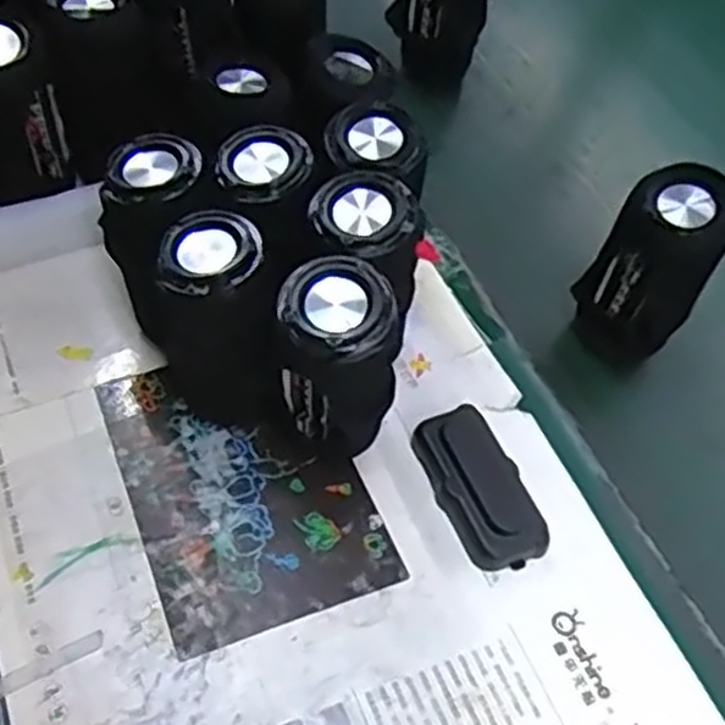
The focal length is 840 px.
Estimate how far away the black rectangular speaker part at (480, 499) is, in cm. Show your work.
Endpoints: (439, 414), (521, 568)
Real size ≈ 11.1 cm
Apparent size = √((521 − 439)² + (568 − 414)²) = 174 px
Depth = focal length × real size / apparent size = 840 × 11.1 / 174 = 53.6 cm
